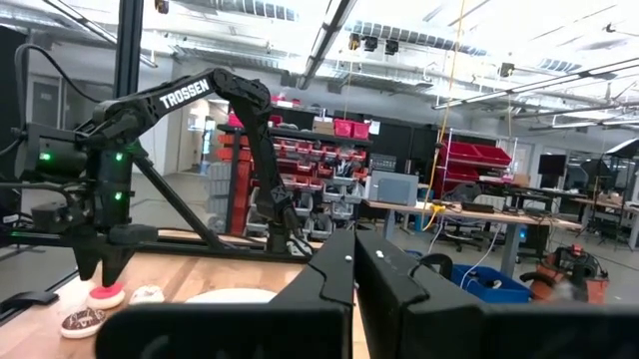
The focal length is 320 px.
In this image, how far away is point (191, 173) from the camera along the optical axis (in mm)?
4588

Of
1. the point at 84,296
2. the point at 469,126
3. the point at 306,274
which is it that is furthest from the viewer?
the point at 469,126

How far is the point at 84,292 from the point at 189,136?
14.436ft

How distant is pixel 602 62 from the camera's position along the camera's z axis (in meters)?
3.90

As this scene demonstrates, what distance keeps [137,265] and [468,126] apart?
5.08 meters

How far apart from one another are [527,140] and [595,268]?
3308mm

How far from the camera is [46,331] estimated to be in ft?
1.33

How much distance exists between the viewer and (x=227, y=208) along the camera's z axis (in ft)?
7.81

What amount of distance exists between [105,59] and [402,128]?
13.434 feet

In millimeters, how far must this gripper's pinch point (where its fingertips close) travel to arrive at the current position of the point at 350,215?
2075

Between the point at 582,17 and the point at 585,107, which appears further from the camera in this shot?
the point at 585,107

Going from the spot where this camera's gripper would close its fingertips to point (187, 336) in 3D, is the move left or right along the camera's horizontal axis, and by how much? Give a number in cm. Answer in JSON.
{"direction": "left", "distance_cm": 2.5}

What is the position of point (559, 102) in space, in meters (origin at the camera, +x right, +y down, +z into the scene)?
(3.492, -1.140, 4.669)

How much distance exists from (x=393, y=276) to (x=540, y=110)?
18.814 ft

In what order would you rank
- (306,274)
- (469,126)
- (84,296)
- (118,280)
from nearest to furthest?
(306,274) < (84,296) < (118,280) < (469,126)

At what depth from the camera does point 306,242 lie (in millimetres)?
770

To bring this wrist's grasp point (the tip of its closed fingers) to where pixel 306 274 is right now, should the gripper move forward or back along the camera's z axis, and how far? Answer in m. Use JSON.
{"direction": "back", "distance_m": 0.040}

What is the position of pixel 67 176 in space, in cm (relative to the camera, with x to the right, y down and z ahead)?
(-34.5, -0.6, 43.4)

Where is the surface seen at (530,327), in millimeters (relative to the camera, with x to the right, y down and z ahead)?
(22, 16, 34)

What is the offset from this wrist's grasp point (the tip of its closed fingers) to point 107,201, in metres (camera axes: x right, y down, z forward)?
(-0.315, 0.013, 0.348)

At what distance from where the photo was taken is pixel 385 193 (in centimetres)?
220.5

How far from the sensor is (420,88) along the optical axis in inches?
181.24

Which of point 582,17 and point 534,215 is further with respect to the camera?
point 582,17

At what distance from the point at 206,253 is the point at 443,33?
3853 mm

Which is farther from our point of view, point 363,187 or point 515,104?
point 515,104

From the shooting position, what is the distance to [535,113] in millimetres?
4706

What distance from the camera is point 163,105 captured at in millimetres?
508
